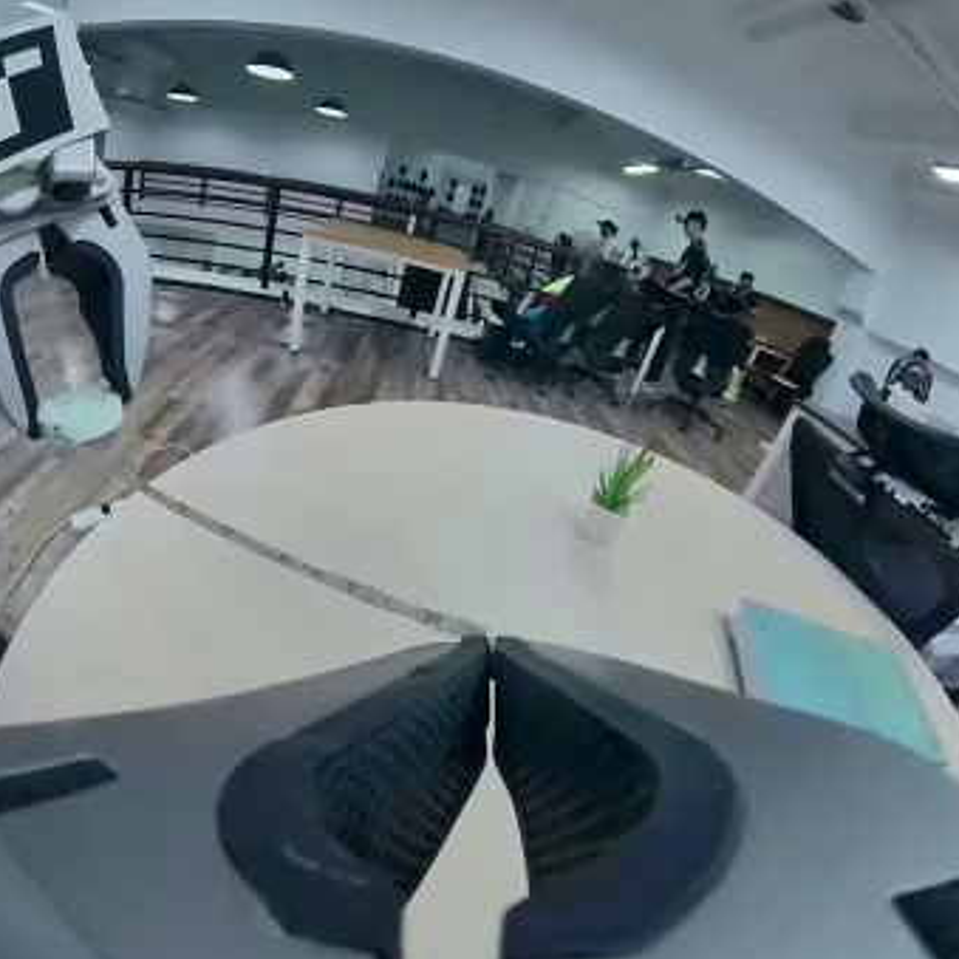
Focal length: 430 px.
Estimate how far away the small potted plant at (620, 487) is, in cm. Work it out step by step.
True span ≈ 12.1 cm
Edges: (594, 541), (641, 447)
Span in the image = √((641 - 594)² + (541 - 447)²) = 105 px
Depth = focal length × true span / span in the image = 430 × 12.1 / 105 = 49.6 cm
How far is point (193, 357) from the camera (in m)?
2.105
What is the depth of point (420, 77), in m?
3.511
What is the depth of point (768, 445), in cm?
369.7
